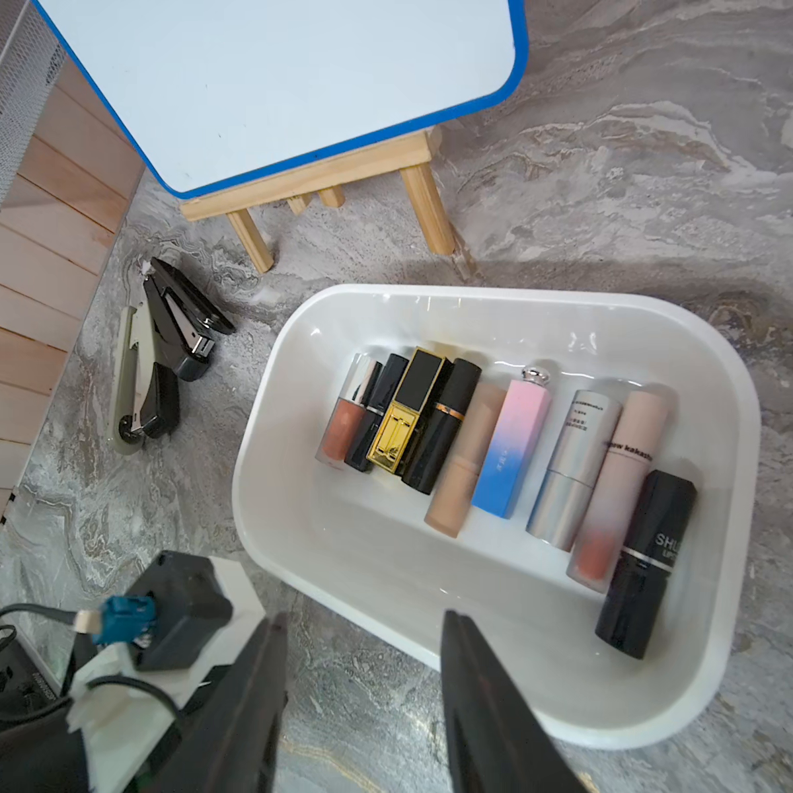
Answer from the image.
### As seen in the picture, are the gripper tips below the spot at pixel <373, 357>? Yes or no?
Yes.

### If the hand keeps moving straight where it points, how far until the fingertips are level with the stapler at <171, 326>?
Approximately 35 cm.

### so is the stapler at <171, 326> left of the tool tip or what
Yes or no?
Yes.

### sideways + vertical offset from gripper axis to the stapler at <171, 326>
Left: 20 cm, down: 5 cm.

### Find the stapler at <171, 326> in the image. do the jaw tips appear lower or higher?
Lower.

